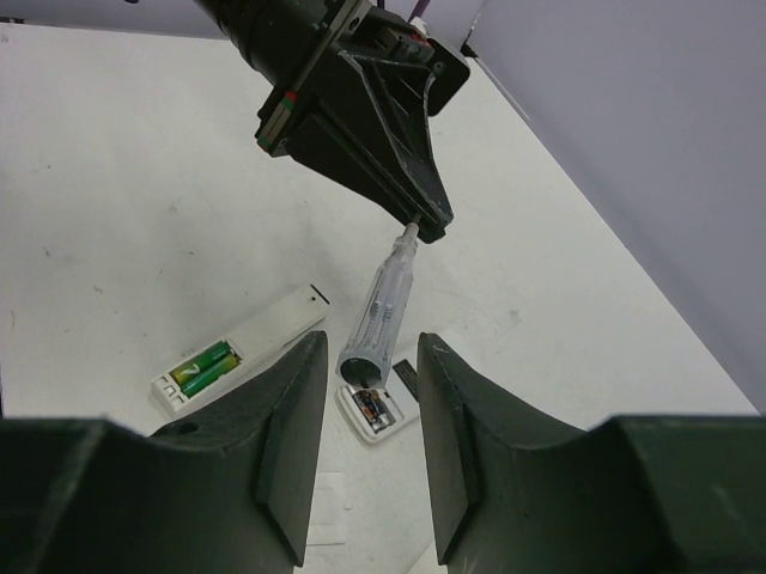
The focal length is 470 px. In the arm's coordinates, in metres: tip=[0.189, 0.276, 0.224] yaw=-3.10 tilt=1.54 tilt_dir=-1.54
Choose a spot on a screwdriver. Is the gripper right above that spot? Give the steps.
Screwdriver: at (365, 355)
Spot straight below the gripper: (371, 344)
Offset right in the picture ≈ -0.009 m
Offset up in the picture ≈ -0.017 m
Picture right, in the arm's axes = (cos(yaw), sin(yaw)) = (cos(-3.10), sin(-3.10)) = (-0.999, -0.042)
Picture up, in the arm's axes = (-sin(yaw), cos(yaw)) = (0.042, -0.999)
Move = offset right * picture right + offset up * picture up = -0.009 * (-0.999, -0.042) + (-0.017) * (0.042, -0.999) = (0.008, 0.017) m
Target = tip + move = (0.189, 0.276) + (0.008, 0.017) = (0.197, 0.293) m
Length of the move = sqrt(0.008^2 + 0.017^2) = 0.019 m
Lined up (within 0.02 m)? 0.019 < 0.02, so yes
